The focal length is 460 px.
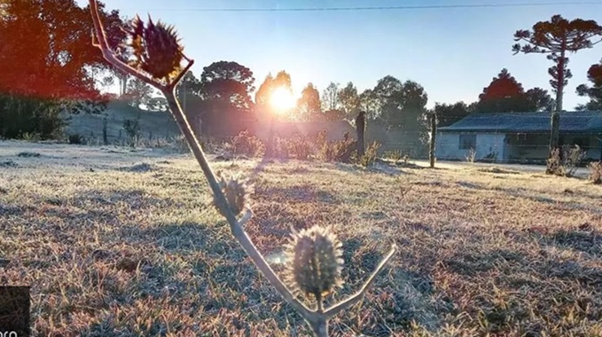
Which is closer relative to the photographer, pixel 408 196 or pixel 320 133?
pixel 408 196

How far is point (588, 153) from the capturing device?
29.2 meters

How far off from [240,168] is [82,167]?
7.38 ft

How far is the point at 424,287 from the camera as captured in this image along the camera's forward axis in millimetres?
1789

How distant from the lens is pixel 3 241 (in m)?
2.01

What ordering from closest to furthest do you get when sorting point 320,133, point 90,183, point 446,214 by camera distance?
point 446,214, point 90,183, point 320,133

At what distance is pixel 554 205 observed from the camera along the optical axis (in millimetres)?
4518

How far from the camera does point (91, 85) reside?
23759 mm

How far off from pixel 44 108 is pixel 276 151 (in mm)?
12344

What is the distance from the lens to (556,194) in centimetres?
597

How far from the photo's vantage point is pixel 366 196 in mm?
4519

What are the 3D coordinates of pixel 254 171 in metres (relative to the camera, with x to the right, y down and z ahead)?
(-0.72, 0.05, 6.97)

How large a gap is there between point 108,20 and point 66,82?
16.2ft

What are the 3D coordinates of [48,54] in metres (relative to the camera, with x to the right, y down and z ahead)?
(-12.41, -5.59, 22.06)

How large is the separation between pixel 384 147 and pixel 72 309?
31507mm

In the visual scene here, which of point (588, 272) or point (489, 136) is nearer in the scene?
point (588, 272)

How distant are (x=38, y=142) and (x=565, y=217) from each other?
1590cm

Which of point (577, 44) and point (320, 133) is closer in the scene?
point (320, 133)

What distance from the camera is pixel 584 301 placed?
65.3 inches

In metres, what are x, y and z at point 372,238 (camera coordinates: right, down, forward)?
(0.38, 0.38, 2.51)

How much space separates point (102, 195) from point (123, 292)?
7.14ft

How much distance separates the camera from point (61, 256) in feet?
6.20

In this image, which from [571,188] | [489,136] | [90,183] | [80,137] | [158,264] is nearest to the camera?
[158,264]
